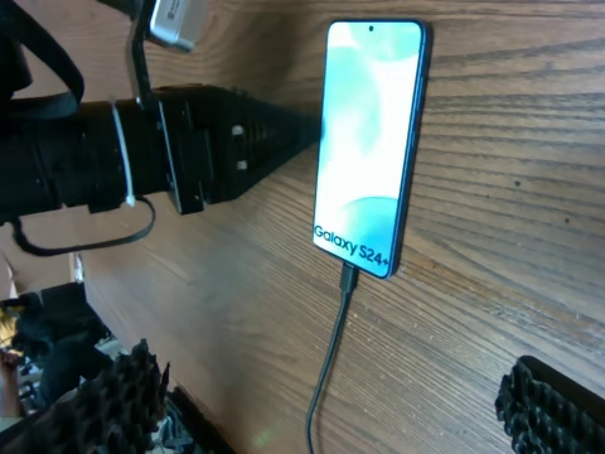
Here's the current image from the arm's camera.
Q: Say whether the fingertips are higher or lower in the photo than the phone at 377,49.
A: lower
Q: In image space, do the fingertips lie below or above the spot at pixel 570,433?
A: above
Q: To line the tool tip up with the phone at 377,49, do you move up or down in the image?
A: up
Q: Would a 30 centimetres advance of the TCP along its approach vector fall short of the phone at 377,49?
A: no
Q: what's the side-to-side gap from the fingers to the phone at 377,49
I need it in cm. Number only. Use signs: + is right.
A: 1.8
